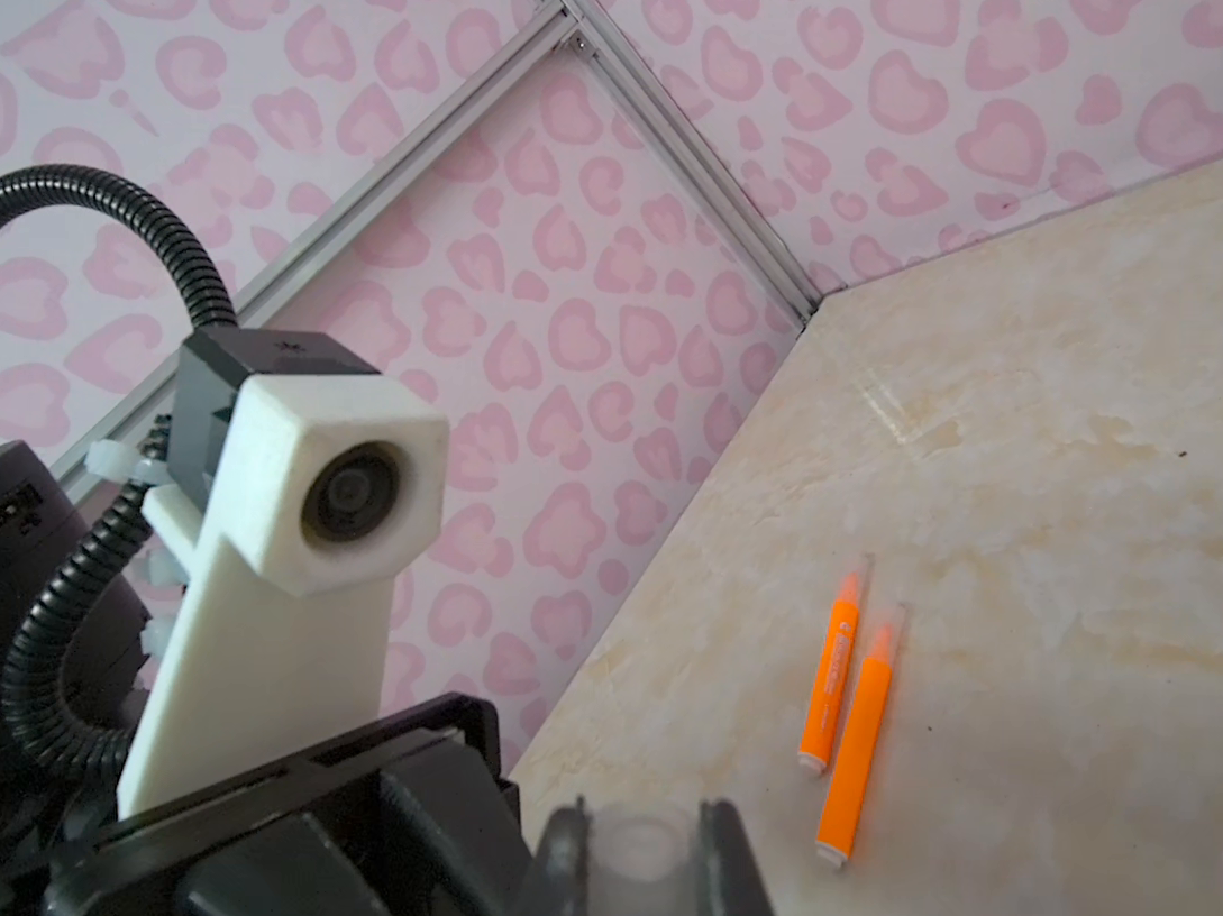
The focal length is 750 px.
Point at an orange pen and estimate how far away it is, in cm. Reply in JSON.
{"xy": [854, 768], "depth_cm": 36.4}
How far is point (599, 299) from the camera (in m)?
0.792
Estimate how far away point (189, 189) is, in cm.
62.9
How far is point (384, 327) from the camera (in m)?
0.692
